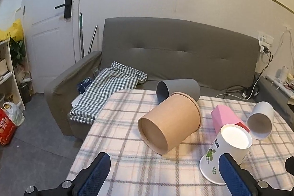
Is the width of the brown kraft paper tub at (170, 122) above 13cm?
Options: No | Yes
No
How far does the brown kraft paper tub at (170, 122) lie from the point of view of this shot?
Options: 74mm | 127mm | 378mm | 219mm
219mm
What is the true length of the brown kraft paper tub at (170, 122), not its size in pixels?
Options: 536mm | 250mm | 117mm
117mm
